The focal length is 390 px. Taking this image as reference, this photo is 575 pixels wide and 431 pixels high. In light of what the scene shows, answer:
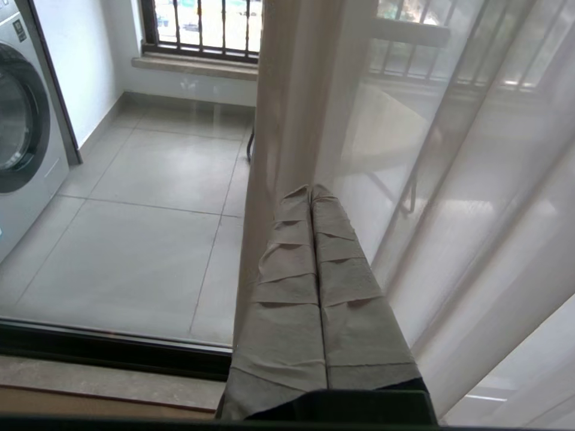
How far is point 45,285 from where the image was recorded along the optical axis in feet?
4.279

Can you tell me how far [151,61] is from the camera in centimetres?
202.3

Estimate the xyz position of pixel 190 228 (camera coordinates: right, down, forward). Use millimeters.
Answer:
(-387, 58, 1552)

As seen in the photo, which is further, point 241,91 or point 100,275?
point 241,91

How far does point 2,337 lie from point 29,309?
148mm

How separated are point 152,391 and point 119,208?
810mm

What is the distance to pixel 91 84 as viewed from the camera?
5.809ft

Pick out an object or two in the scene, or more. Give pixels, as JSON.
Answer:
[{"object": "sheer curtain", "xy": [491, 179]}]

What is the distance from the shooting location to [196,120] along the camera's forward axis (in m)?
2.071

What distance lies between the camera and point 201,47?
2104mm

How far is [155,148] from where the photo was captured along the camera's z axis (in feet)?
6.181

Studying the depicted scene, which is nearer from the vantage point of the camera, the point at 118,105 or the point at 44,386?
the point at 44,386

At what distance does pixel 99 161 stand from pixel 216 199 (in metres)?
0.599

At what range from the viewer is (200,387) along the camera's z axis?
108.2 cm

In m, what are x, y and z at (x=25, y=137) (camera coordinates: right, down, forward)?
(-0.911, -0.271, 1.324)

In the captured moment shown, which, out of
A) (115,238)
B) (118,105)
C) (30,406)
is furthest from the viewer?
(118,105)

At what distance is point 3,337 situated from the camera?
109.5 centimetres

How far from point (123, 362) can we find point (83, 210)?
73.5 centimetres
